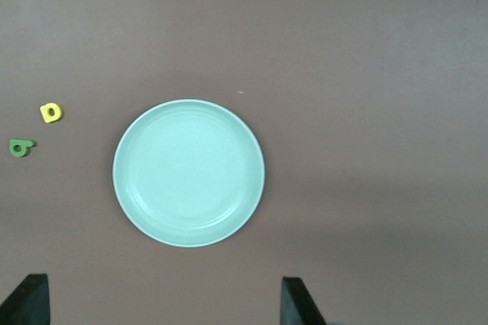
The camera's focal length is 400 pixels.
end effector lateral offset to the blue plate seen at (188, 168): Right 6 mm
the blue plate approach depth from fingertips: 375 mm
